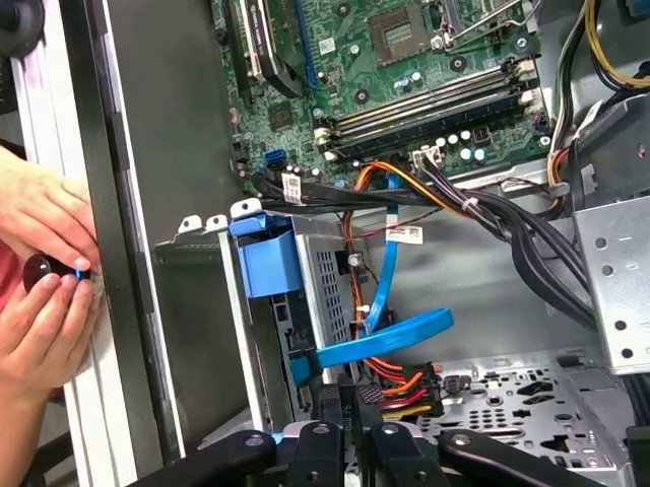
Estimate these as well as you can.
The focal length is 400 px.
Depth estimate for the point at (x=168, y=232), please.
0.235 m.
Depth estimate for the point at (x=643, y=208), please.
0.140 m.
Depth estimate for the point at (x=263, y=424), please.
0.199 m.
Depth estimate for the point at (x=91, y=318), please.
0.432 m.
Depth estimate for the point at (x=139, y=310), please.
0.205 m.
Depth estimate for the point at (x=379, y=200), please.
0.263 m.
